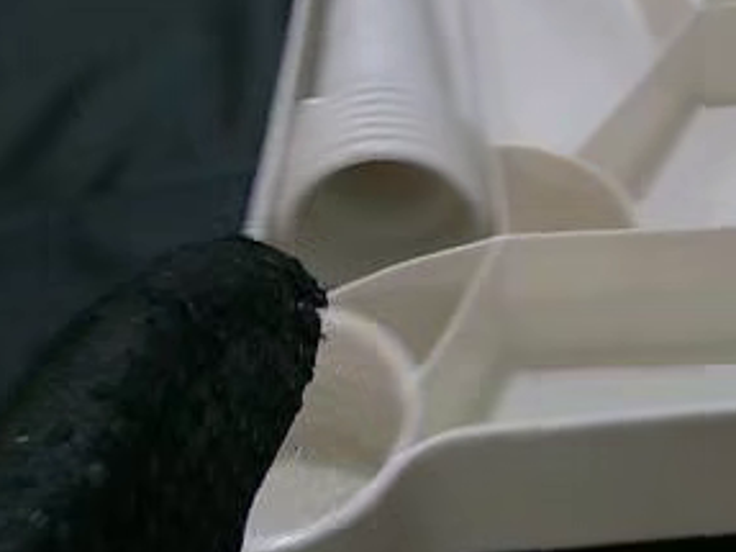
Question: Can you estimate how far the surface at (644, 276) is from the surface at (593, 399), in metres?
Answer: 0.027 metres

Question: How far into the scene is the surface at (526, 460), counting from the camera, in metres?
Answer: 0.170 metres

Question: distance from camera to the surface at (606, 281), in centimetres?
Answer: 20.6 centimetres

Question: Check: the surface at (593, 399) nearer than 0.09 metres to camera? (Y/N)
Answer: N

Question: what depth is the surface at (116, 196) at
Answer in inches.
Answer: 11.8 inches

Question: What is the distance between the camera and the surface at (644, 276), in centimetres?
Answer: 20.6 centimetres

